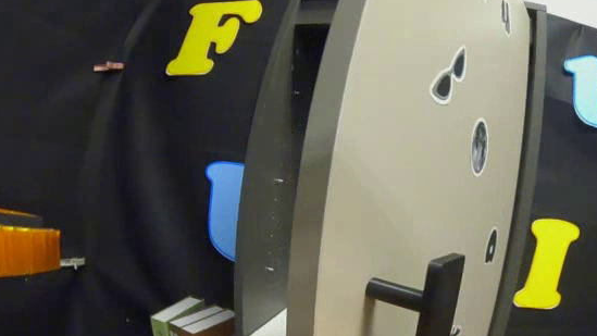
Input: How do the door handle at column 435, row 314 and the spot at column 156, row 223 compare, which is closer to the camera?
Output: door handle at column 435, row 314
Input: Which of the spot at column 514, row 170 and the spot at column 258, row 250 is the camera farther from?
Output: spot at column 258, row 250
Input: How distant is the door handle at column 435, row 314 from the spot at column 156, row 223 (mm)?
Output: 970
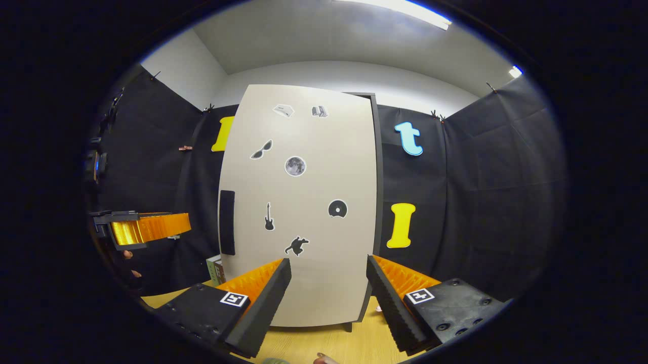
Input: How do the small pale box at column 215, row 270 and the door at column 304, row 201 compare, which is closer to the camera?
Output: door
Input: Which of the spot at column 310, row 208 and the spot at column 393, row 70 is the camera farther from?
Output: spot at column 393, row 70
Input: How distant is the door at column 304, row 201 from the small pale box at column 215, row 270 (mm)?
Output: 618
